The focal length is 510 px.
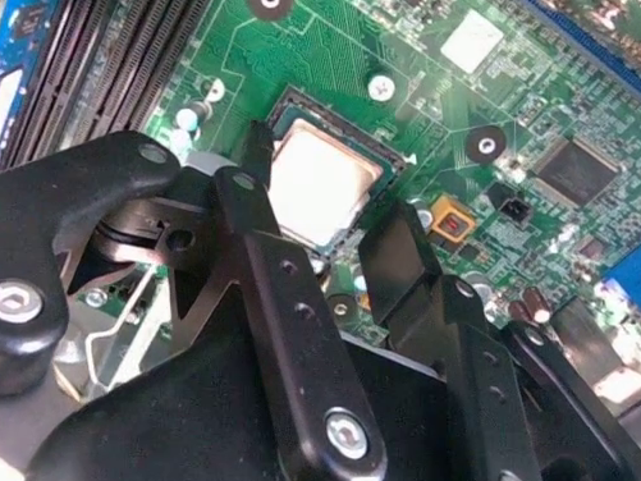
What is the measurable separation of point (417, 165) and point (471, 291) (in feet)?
0.148

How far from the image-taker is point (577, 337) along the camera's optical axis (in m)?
0.175

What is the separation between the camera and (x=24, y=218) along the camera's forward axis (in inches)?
2.87

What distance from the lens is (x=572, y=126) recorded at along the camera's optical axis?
0.149 meters

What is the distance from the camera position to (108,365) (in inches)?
7.04

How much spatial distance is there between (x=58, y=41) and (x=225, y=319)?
9.1 cm

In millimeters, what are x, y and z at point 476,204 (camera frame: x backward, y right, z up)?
(-162, 49, 12)

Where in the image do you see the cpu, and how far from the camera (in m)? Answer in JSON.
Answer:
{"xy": [321, 178], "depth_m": 0.149}

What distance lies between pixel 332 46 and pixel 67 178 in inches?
3.15

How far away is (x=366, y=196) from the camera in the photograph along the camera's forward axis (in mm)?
154

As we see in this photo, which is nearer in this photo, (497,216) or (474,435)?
(474,435)

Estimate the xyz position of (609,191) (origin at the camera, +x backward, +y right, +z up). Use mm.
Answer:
(-162, 90, 15)

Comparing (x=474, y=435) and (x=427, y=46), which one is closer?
(x=474, y=435)

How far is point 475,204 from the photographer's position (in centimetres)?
16.2

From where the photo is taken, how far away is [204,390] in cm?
6.7

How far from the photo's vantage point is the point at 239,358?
0.245ft

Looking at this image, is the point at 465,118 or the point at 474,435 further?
the point at 465,118
